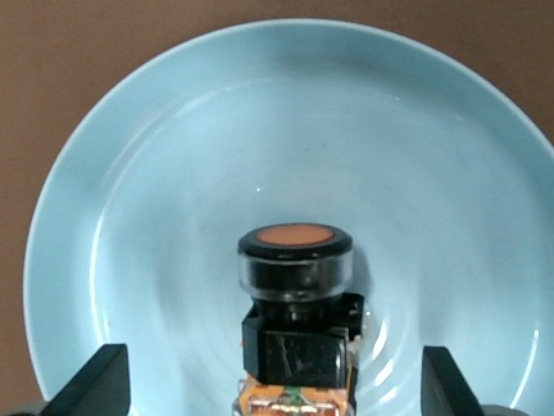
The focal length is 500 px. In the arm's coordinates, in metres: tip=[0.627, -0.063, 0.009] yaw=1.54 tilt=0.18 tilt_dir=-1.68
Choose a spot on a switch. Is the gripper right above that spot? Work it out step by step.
Switch: pixel (294, 346)
Going straight down, the gripper lands at: (275, 373)
Error right in the picture ~ 0.010 m
Error up in the picture ~ 0.017 m
Picture right, in the arm's axes = (cos(yaw), sin(yaw)) = (cos(1.54), sin(1.54)) = (0.031, 1.000)
Picture up, in the arm's axes = (-sin(yaw), cos(yaw)) = (-1.000, 0.031)
Move = error right * picture right + error up * picture up = 0.010 * (0.031, 1.000) + 0.017 * (-1.000, 0.031) = (-0.017, 0.011) m
New position = tip + move = (0.627, -0.063) + (-0.017, 0.011) = (0.610, -0.052) m
Distance to move = sqrt((-0.017)**2 + 0.011**2) = 0.02025 m
Lined up (within 0.02 m)? 0.02025 >= 0.02, so no
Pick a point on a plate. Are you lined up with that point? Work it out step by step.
Plate: pixel (149, 153)
Going straight down, the gripper lands at: (275, 373)
Error right in the picture ~ -0.043 m
Error up in the picture ~ 0.074 m
Picture right, in the arm's axes = (cos(yaw), sin(yaw)) = (cos(1.54), sin(1.54)) = (0.031, 1.000)
Picture up, in the arm's axes = (-sin(yaw), cos(yaw)) = (-1.000, 0.031)
Move = error right * picture right + error up * picture up = -0.043 * (0.031, 1.000) + 0.074 * (-1.000, 0.031) = (-0.075, -0.041) m
New position = tip + move = (0.627, -0.063) + (-0.075, -0.041) = (0.552, -0.104) m
Distance to move = sqrt((-0.075)**2 + (-0.041)**2) = 0.085 m
Lined up (within 0.02 m)? 0.085 >= 0.02, so no
